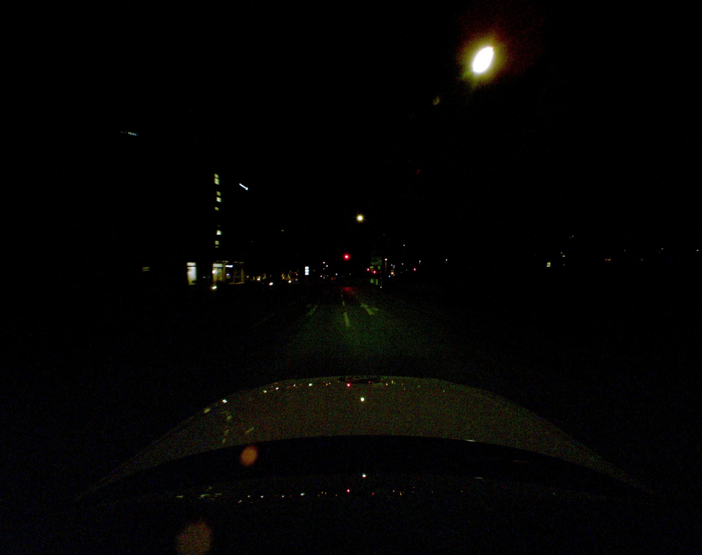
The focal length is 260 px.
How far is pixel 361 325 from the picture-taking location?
8041 millimetres

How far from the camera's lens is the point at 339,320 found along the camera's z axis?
9042mm

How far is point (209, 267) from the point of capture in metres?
43.2

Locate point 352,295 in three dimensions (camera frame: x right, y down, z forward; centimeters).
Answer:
(-29, 153, 2061)

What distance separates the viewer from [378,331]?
721 cm

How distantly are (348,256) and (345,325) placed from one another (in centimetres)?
5027

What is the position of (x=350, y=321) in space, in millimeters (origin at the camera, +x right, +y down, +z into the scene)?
(-179, 1508, 8876)

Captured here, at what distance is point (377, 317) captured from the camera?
9.60 m

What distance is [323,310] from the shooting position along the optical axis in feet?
38.0

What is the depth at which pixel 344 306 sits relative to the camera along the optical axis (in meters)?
13.3

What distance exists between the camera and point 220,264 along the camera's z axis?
4665 cm

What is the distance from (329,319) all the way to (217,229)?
11.9 meters

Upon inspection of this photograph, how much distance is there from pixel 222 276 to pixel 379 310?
140ft

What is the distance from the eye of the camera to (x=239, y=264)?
52.2m

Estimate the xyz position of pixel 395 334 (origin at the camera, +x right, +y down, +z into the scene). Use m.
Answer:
(1.04, 1.51, 6.87)
